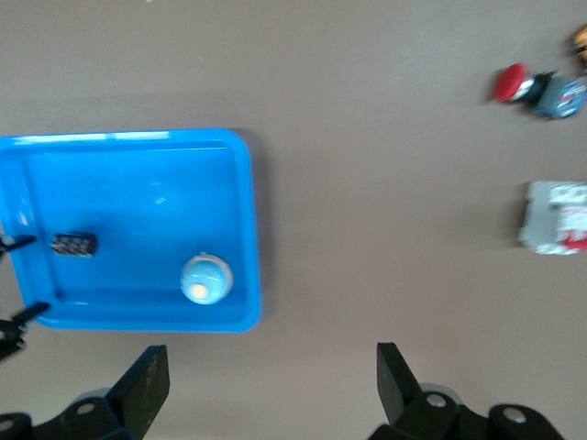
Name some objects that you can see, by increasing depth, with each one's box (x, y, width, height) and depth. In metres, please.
- light blue round container: [181, 254, 52, 51], 0.442 m
- blue plastic tray: [0, 129, 261, 203], 0.453 m

